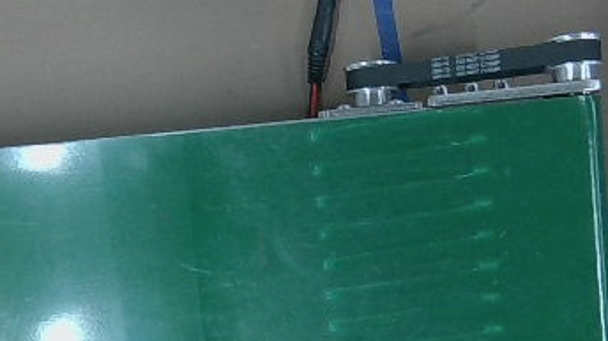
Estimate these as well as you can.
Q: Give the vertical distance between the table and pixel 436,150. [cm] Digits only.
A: 7.0
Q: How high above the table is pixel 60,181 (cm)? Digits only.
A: 6.7
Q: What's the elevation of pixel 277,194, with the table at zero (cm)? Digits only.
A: 6.9
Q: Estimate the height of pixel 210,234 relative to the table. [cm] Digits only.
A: 6.8
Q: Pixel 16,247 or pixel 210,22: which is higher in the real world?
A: pixel 16,247
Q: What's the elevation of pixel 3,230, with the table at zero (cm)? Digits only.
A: 6.7
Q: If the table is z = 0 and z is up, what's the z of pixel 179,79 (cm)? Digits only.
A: 0.0
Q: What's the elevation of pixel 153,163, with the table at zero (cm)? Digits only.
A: 6.8
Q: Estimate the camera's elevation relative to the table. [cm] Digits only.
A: 45.7
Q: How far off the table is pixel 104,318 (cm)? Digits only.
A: 6.7
